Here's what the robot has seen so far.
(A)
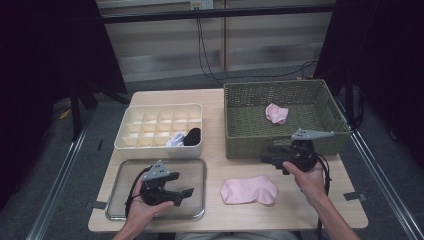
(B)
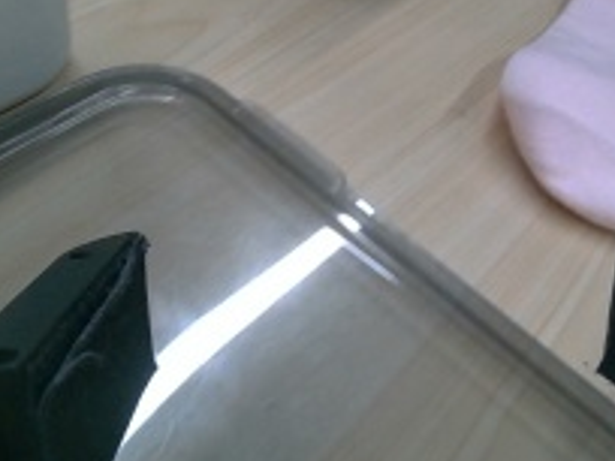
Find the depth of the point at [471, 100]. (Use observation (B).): The camera is separated from the point at [471, 100] by 0.228 m.
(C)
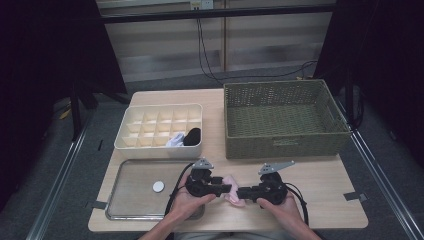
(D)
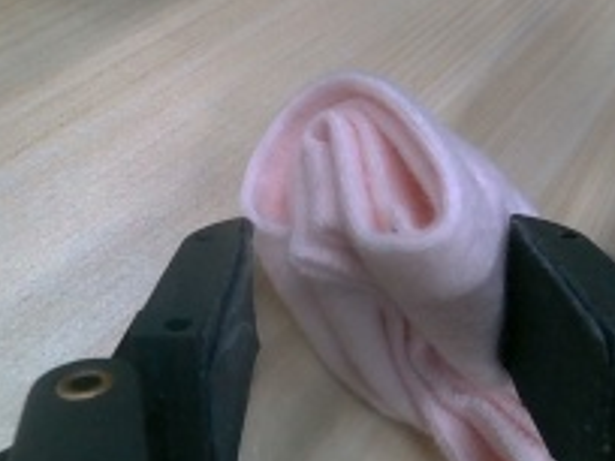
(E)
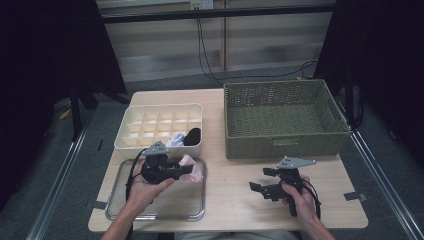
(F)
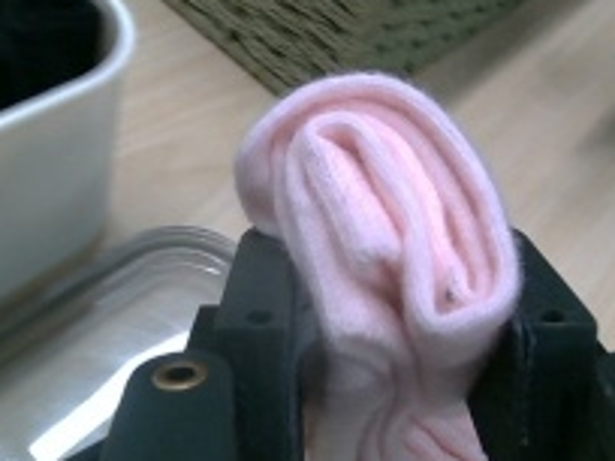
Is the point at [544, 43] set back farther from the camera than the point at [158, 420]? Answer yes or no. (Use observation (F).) Yes.
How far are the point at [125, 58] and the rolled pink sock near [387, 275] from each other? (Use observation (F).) The segment joining the point at [125, 58] and the rolled pink sock near [387, 275] has a length of 0.104 m.
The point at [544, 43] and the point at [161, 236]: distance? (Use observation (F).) Going straight from the point at [544, 43] to the point at [161, 236] covers 0.242 m.
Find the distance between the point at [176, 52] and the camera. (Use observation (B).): The picture puts the point at [176, 52] at a depth of 0.219 m.
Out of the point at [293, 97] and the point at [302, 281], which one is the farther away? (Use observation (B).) Comparing the point at [293, 97] with the point at [302, 281], the object at greater depth is the point at [293, 97].
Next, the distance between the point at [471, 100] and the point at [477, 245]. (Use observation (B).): From the point at [471, 100] to the point at [477, 245] it is 0.062 m.
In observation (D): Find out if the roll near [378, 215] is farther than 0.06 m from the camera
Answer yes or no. Yes.
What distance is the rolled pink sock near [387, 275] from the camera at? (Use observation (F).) Measured from the camera, the rolled pink sock near [387, 275] is 0.083 m away.
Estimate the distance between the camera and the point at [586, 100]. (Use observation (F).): The camera's distance to the point at [586, 100] comes out to 0.328 m.
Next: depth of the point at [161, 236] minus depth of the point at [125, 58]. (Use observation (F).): Seen from the camera, the point at [161, 236] lies further off than the point at [125, 58] by about 0.060 m.
